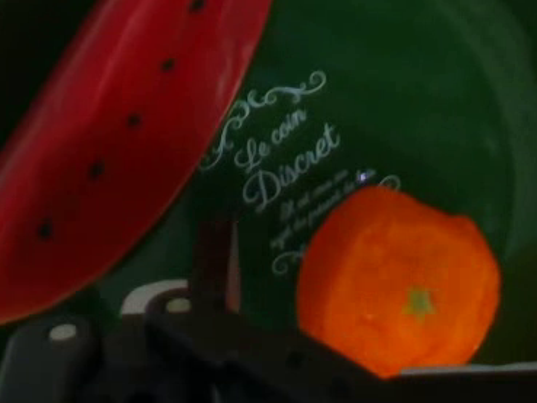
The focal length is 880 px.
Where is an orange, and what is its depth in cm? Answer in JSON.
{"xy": [400, 281], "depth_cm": 25.0}
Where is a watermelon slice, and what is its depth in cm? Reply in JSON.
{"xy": [118, 130], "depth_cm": 24.6}
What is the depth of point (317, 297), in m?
0.257
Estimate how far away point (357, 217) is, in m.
0.262
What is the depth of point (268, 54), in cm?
29.9
